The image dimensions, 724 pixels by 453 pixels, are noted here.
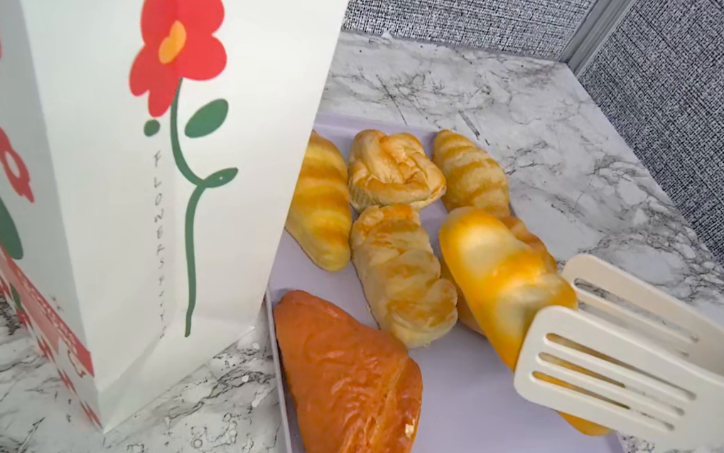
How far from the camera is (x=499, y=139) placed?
0.598 meters

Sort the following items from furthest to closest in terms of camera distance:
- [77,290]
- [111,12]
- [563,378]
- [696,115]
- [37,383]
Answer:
1. [696,115]
2. [37,383]
3. [563,378]
4. [77,290]
5. [111,12]

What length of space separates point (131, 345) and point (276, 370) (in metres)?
0.106

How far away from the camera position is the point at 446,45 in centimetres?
69.4

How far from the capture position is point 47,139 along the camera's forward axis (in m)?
0.122

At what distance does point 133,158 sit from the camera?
0.150 meters

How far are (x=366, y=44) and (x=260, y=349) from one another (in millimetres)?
420

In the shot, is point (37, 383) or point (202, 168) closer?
point (202, 168)

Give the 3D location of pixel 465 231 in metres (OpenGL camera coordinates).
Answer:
(0.054, -0.004, -0.248)

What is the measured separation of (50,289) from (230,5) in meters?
0.123

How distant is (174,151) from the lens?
0.164 metres

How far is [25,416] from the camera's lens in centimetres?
25.1

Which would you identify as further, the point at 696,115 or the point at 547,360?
the point at 696,115

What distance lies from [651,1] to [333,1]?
2.518ft

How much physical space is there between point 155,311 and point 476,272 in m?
0.154

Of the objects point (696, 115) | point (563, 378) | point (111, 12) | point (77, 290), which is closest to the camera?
point (111, 12)

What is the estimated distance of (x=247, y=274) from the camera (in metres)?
0.272

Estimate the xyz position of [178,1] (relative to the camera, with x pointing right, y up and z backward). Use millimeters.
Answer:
(-47, 53, -131)

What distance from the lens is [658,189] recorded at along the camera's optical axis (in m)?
0.664

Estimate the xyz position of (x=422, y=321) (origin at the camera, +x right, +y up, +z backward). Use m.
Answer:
(0.044, -0.065, -0.335)

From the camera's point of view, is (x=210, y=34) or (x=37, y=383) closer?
(x=210, y=34)

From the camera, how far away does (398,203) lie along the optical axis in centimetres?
39.7

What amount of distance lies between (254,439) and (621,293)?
0.732 ft
